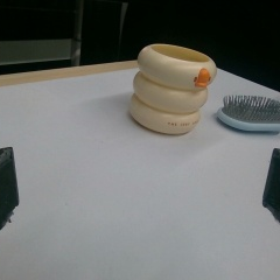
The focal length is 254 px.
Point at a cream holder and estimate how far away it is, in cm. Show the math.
Position in the image: (173, 89)
Opposite edges: (134, 77), (205, 101)
Size in pixels = √((205 - 134)² + (101 - 77)²) = 75 px
Real size ≈ 9.7 cm
Depth = focal length × real size / size in pixels = 254 × 9.7 / 75 = 32.9 cm
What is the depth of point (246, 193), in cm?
27.2
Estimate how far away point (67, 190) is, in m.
0.233
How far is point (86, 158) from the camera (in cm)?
27.8
